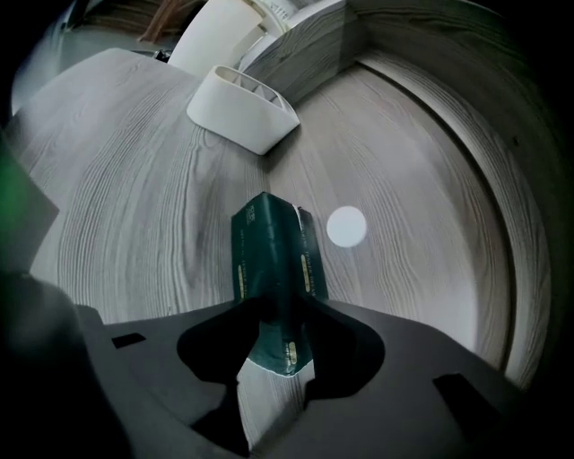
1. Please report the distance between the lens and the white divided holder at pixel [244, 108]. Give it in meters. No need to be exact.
0.16 m
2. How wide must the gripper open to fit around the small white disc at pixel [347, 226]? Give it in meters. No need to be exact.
0.05 m
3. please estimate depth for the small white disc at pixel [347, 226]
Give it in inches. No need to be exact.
6 in
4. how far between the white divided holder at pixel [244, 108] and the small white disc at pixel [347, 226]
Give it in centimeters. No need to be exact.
23 cm
